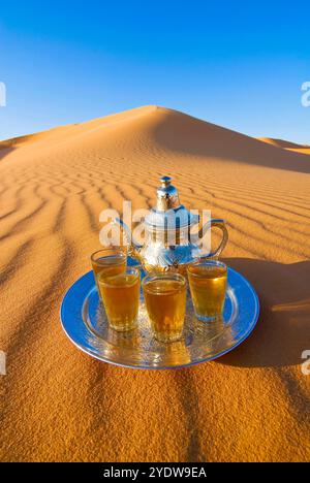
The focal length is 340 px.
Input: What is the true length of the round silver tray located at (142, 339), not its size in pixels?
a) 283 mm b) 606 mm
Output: a
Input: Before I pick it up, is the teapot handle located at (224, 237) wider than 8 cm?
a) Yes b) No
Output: b
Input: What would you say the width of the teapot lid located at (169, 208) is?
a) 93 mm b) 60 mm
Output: a
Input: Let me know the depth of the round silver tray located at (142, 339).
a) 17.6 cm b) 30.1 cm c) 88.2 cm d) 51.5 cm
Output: d
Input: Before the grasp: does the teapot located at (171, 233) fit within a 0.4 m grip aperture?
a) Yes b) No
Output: a
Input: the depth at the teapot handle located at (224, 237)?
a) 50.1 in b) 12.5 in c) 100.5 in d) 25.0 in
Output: d
